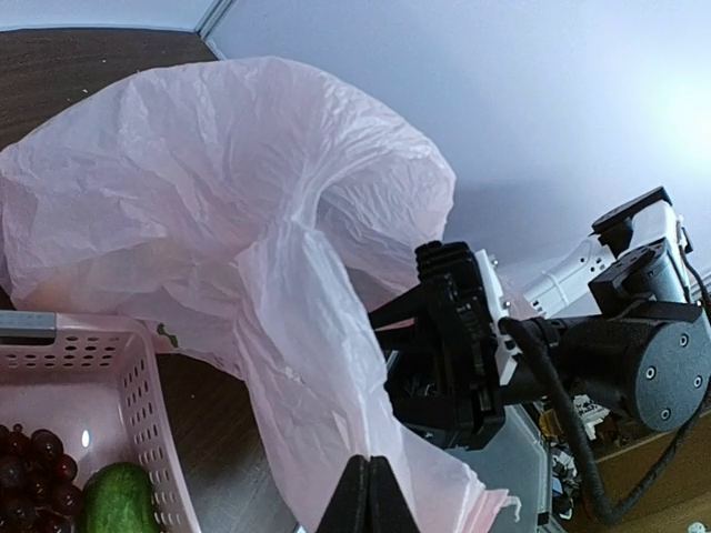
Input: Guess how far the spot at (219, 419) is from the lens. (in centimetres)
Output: 30.2
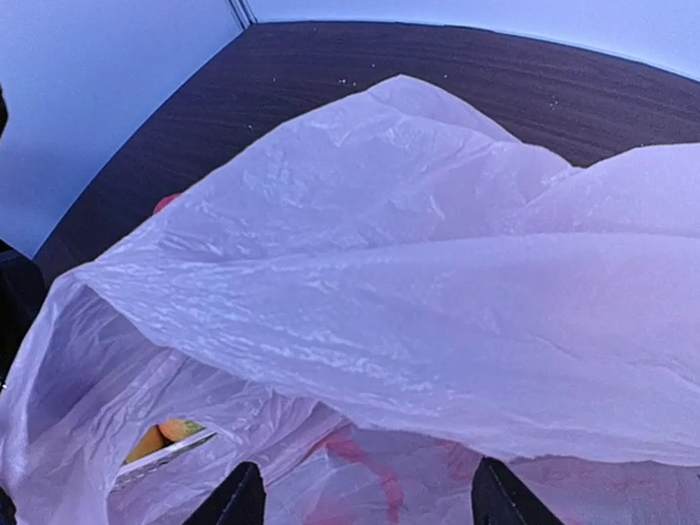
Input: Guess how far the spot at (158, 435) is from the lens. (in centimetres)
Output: 27.9
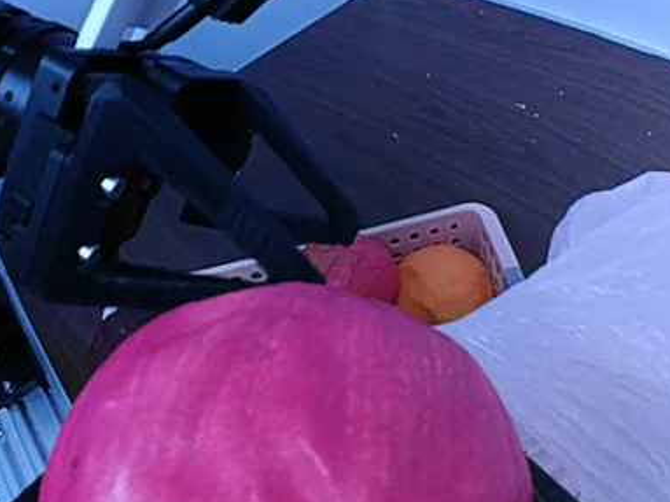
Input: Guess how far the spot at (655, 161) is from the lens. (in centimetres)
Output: 50.8
